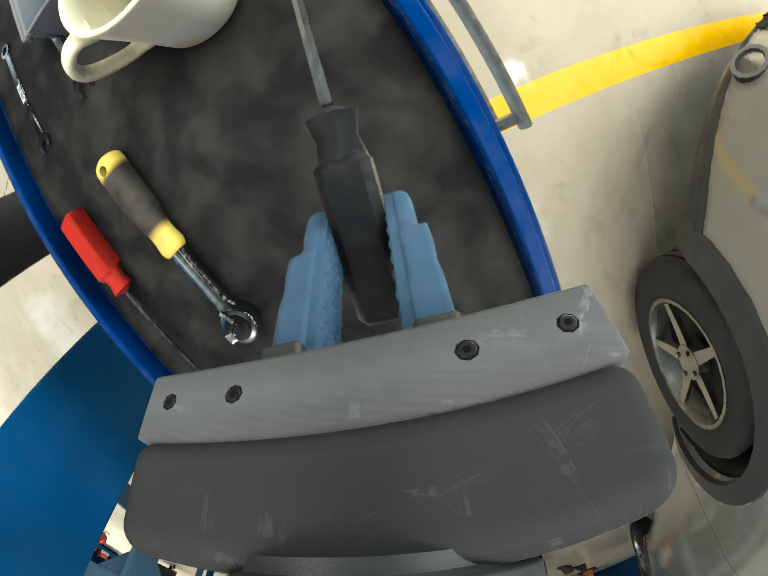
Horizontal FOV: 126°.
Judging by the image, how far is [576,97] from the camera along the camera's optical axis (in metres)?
0.799

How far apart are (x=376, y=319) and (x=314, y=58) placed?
113 mm

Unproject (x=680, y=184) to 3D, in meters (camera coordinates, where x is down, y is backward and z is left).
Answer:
(-0.367, -0.881, -1.051)

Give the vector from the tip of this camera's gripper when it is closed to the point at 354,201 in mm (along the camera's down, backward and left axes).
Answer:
(-3, 22, 2)

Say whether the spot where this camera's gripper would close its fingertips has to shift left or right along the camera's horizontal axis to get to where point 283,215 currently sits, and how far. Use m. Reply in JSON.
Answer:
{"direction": "left", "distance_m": 0.062}

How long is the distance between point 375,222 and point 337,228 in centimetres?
1.5

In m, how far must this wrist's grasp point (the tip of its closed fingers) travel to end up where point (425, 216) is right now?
0.092

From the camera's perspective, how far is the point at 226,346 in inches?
11.61

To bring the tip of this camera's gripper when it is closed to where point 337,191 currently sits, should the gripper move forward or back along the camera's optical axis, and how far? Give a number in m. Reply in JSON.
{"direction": "back", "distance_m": 0.023}

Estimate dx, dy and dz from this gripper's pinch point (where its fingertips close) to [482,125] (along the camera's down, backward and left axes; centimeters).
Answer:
(-6.5, -3.2, -6.7)

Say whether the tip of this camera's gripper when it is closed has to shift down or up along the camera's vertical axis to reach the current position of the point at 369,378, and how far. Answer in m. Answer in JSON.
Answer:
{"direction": "down", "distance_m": 0.047}

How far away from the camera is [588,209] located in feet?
3.143

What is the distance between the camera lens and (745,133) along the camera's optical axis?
1.185ft

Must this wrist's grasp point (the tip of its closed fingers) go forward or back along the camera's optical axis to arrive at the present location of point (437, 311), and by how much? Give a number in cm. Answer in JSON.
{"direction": "back", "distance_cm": 6.3}

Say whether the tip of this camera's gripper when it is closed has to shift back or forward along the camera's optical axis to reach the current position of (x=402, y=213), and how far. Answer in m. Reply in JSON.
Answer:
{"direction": "back", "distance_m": 0.024}

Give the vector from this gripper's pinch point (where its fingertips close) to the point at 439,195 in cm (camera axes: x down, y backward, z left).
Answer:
(-3.2, -7.5, -4.7)

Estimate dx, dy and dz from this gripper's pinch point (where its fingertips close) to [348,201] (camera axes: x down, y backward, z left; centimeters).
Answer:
(-0.3, 2.2, 0.4)

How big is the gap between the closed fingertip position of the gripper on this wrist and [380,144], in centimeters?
8.7

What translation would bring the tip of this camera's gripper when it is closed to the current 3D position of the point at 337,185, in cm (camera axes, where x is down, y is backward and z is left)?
(-0.9, 2.4, 0.8)
